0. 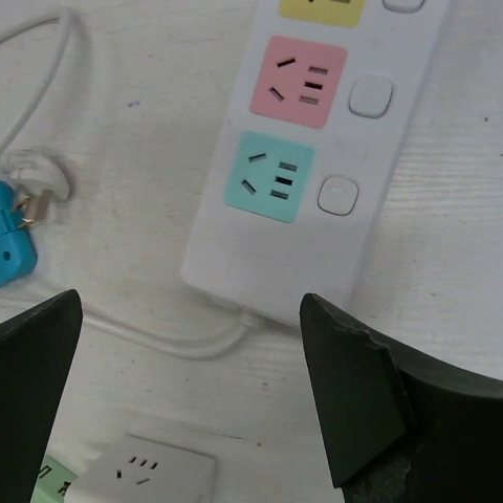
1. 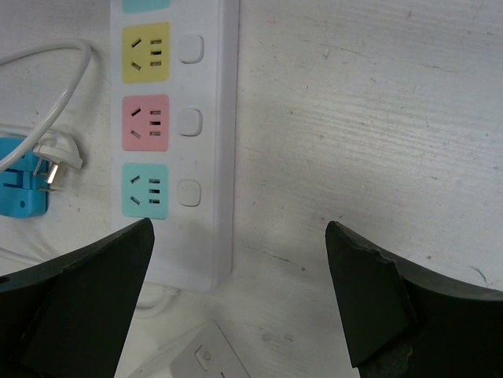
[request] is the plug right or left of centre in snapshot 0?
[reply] left
